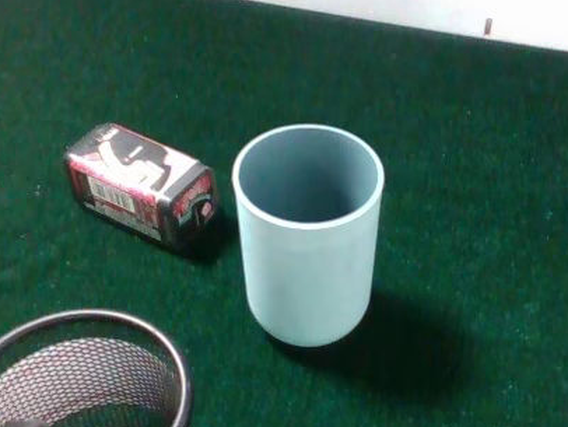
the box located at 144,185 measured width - 53 mm
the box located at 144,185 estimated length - 93 mm
